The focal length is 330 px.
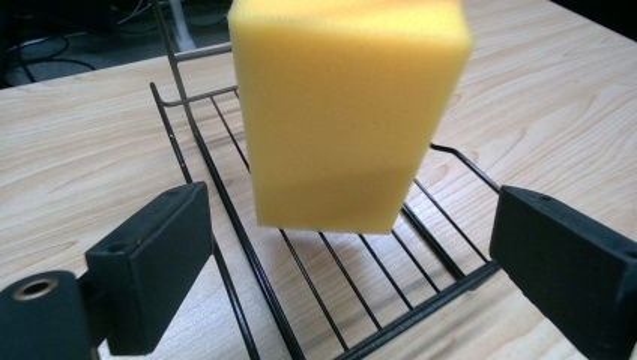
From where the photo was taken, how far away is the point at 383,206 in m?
0.148

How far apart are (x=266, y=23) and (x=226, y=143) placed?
17.5 cm

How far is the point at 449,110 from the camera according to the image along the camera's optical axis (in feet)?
0.972

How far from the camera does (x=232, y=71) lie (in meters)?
0.309

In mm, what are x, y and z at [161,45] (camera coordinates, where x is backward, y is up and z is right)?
(-1455, 606, -706)

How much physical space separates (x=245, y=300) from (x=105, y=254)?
132mm

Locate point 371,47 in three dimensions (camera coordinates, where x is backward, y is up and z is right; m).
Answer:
(-0.091, 0.037, 0.015)

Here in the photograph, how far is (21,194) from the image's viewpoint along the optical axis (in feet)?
0.690

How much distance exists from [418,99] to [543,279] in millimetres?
60

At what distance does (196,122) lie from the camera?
0.864 feet

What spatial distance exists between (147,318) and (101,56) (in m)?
1.686

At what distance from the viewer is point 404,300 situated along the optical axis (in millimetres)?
185

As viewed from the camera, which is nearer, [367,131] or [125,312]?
[125,312]

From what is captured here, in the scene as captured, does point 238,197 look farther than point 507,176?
No

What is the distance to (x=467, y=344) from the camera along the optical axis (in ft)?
0.575

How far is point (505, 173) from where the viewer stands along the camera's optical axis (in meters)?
0.254

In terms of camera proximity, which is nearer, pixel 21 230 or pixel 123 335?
pixel 123 335
